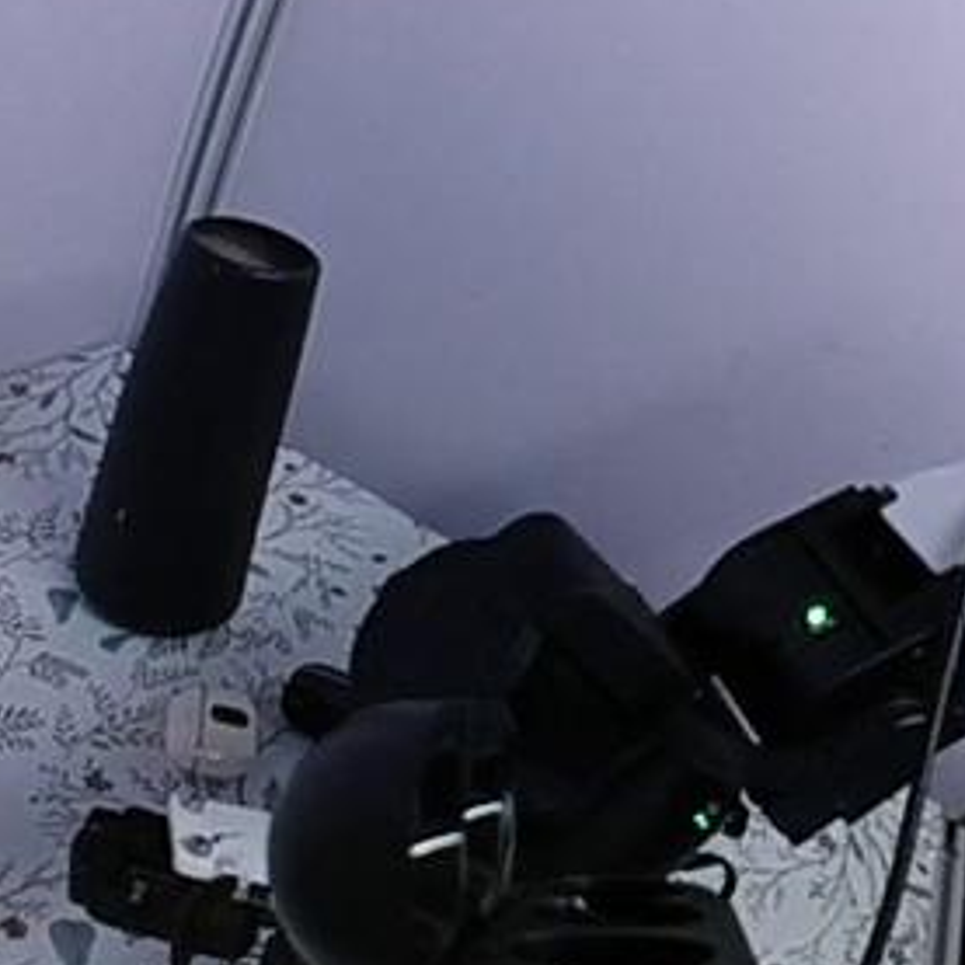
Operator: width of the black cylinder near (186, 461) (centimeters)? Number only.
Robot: 8.3
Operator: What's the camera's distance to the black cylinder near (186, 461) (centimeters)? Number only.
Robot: 56.0
